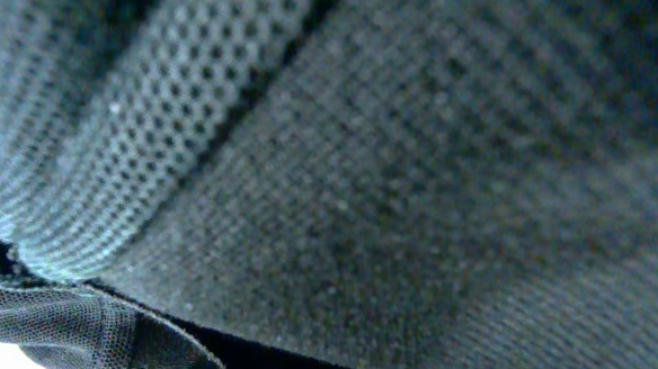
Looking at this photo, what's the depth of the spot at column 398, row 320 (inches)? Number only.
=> 2.1
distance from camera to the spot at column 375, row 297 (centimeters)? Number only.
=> 5.2
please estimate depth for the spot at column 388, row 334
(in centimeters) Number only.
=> 5.5
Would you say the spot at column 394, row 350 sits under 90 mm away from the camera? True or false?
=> true
